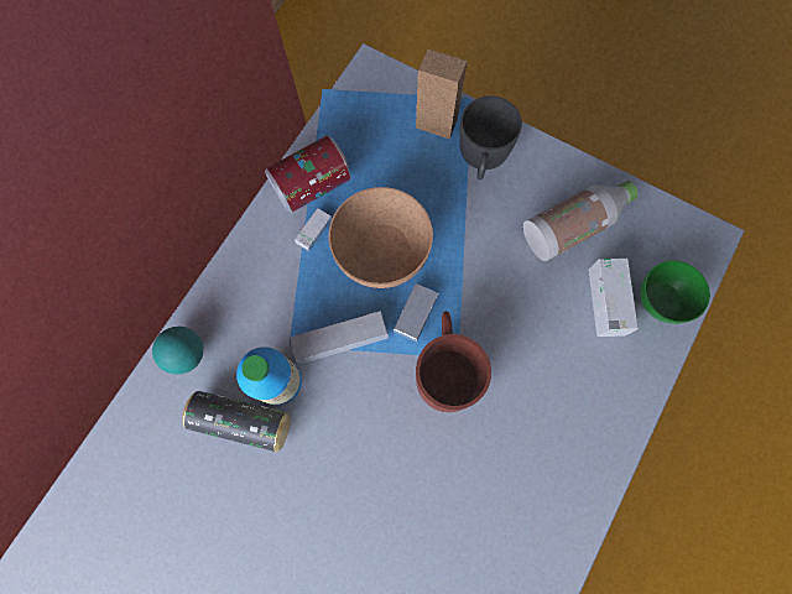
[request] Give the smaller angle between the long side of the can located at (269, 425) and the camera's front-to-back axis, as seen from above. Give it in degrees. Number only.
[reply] 74
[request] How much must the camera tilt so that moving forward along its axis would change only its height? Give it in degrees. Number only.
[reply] 15
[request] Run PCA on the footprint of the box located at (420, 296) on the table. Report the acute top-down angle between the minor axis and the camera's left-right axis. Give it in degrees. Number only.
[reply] 27
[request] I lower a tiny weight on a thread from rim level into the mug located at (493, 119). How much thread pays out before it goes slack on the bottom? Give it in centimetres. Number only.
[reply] 6.5
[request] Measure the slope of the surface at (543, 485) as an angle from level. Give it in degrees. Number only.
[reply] 0
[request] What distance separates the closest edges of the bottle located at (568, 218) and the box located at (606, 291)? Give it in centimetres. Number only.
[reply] 3.6
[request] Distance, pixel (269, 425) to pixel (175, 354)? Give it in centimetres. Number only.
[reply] 15.7
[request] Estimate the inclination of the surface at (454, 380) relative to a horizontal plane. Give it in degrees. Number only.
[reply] 0
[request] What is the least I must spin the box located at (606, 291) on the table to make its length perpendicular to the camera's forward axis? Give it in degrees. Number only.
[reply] 88
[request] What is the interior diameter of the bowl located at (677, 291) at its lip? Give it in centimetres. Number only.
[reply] 8.6
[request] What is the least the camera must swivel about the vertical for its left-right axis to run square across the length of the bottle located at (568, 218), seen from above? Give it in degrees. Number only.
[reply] 63
